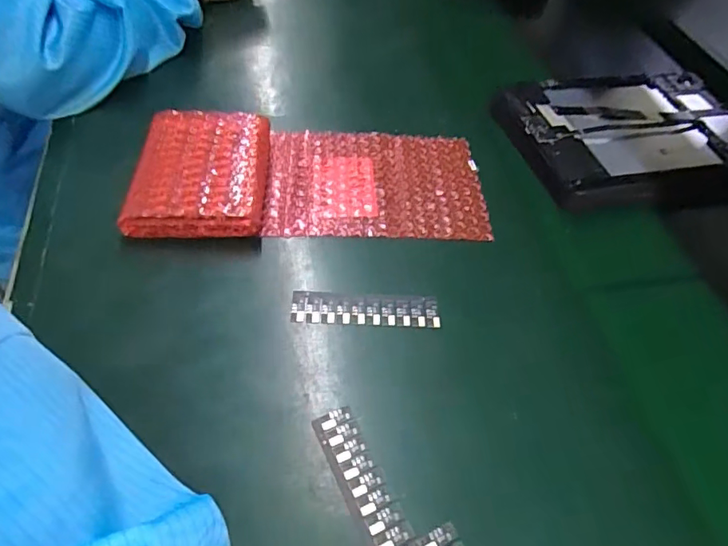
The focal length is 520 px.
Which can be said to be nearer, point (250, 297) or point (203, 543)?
point (203, 543)

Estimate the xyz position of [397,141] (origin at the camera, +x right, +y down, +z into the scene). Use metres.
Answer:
(0.030, -0.118, 0.465)

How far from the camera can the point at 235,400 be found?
0.313 metres

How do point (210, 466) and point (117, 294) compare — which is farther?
point (117, 294)

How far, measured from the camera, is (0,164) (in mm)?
634

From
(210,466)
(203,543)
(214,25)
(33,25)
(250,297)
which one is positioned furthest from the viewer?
(214,25)

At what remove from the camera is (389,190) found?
425mm

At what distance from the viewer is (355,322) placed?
1.149ft

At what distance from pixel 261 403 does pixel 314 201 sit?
16.9 cm

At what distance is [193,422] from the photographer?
0.993 ft

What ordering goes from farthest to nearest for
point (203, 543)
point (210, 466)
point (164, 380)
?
point (164, 380) → point (210, 466) → point (203, 543)

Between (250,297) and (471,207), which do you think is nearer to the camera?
(250,297)

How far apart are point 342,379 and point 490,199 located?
0.654 feet

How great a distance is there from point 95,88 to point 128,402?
0.987 ft

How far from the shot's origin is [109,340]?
33.3 centimetres

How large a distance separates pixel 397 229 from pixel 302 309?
0.102 metres

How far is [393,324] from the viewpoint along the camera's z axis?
349 millimetres

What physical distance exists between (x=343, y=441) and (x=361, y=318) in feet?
0.279

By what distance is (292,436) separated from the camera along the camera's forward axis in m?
0.300

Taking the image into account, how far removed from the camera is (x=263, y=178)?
0.408 metres

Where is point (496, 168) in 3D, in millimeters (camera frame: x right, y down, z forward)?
(113, -89, 442)

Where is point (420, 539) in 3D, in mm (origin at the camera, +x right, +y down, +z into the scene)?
(29, 137, 269)

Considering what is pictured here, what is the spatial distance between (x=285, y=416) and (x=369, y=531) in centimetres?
7.9
